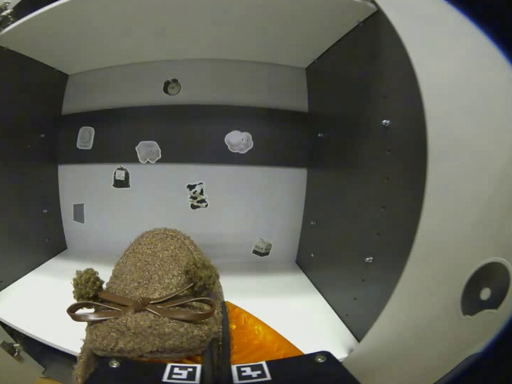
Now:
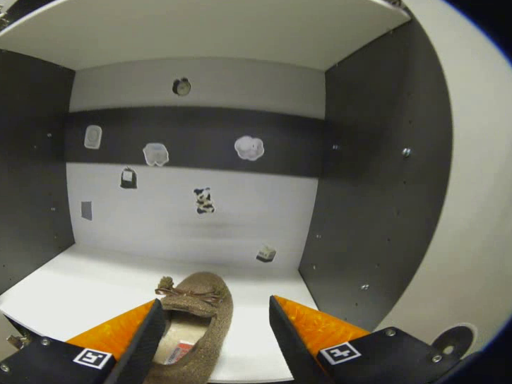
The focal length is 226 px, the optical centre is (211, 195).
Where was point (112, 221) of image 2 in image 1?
[105, 221]
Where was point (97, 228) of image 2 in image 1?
[90, 230]
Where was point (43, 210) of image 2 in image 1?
[35, 210]
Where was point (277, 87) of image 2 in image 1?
[261, 85]
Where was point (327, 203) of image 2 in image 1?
[317, 193]
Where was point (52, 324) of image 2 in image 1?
[47, 325]
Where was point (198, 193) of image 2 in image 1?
[191, 188]
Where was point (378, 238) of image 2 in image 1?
[373, 208]
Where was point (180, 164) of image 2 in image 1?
[172, 161]
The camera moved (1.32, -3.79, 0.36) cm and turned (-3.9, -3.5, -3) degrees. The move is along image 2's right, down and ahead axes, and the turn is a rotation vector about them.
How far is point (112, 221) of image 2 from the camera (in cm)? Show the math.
Match in image 1: (105, 221)
Lens distortion: too large to triangulate
Depth by eye ≈ 42.9 cm
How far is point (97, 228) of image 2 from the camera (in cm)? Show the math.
Match in image 1: (90, 230)
Lens distortion: too large to triangulate
Depth by eye ≈ 43.6 cm
